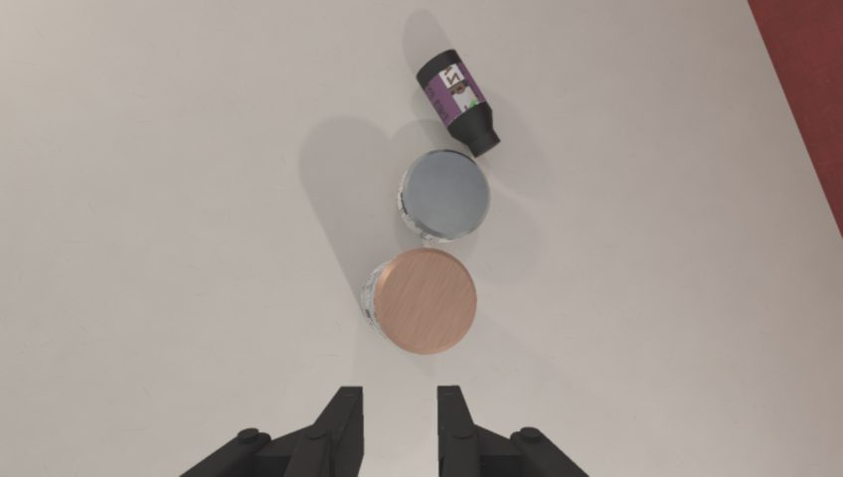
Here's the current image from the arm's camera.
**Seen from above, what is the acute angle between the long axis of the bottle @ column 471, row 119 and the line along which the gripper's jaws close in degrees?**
58

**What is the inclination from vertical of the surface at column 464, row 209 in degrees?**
90

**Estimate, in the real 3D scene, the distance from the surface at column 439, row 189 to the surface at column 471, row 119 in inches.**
3

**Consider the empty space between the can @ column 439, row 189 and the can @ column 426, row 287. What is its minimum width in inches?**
1

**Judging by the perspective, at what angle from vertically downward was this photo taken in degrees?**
15

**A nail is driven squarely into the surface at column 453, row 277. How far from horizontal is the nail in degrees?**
90

